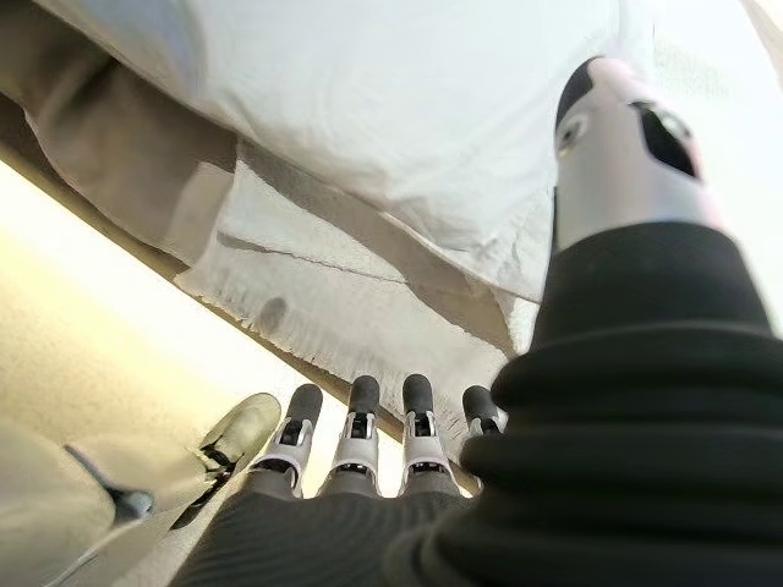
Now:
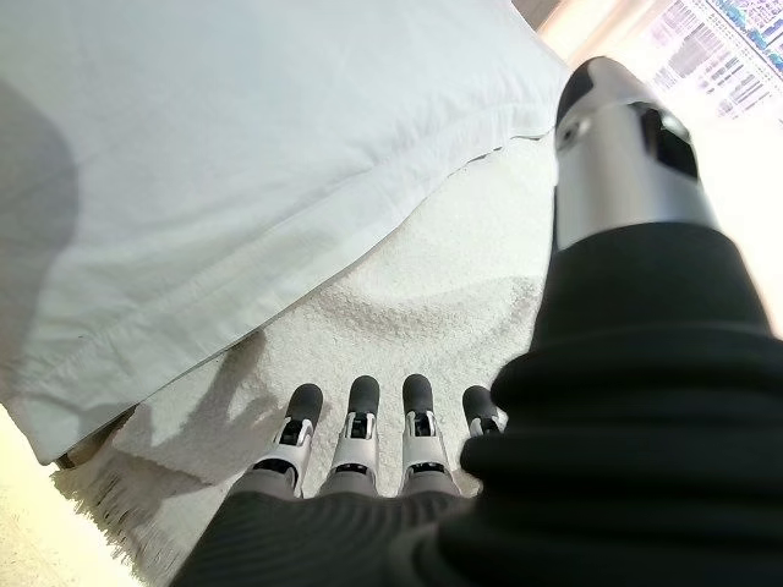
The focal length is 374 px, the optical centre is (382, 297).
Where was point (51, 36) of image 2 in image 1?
out of view
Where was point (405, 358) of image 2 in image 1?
[455, 99]
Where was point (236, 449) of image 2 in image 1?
[331, 209]
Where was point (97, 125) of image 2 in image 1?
out of view
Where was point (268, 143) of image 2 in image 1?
out of view
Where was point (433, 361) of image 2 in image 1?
[481, 98]
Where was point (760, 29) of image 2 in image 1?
out of view
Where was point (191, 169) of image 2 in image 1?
out of view
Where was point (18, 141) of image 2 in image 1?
out of view
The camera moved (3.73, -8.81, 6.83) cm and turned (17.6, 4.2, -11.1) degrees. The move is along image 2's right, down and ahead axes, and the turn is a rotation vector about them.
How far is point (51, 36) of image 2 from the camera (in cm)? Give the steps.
Match in image 1: out of view, so can't triangulate
Depth by eye ≈ 20.7 cm
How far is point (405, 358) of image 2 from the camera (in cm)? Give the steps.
Match in image 1: (455, 99)
Lens distortion: small
With the camera's turn undone = (455, 99) rotated by (-17.6, -4.2, 11.1) degrees = (443, 243)
Shift in y = 243 - 358 = -115 px
Pixels from centre = 243 - 297 = -54 px
Depth = (focal length · move down - pixels from centre · move ahead) / shift = (374 · (-8.81) - (-54) · 6.83) / (-115) = (-3294.94 - (-368.82)) / (-115) = -2926.12 / (-115) = 25.4 cm
